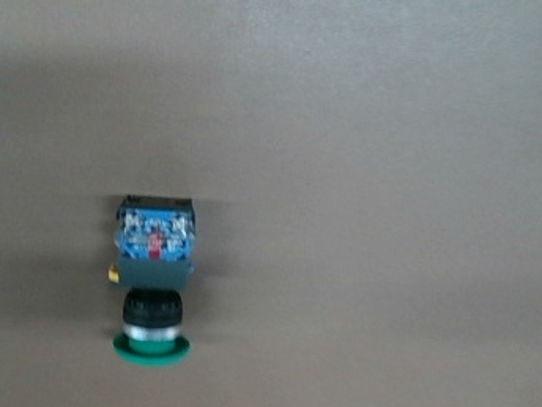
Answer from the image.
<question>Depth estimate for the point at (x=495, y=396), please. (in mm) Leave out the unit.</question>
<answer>342</answer>
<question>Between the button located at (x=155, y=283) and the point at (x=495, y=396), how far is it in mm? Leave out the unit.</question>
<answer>205</answer>
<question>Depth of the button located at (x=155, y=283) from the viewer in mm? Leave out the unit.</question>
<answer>279</answer>
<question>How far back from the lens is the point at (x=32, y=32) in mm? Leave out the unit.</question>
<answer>273</answer>
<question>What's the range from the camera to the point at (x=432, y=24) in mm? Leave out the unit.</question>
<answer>289</answer>
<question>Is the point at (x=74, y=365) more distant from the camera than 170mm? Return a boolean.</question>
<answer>true</answer>
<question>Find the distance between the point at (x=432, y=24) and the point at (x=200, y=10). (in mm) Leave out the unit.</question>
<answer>104</answer>
